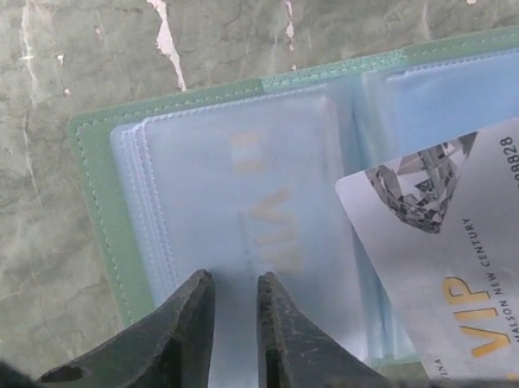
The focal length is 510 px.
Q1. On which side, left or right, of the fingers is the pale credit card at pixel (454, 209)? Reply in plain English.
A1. right

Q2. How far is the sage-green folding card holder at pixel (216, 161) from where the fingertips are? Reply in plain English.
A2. It's 1.5 in.

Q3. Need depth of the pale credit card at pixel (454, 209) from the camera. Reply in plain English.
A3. Maybe 5.1 in.

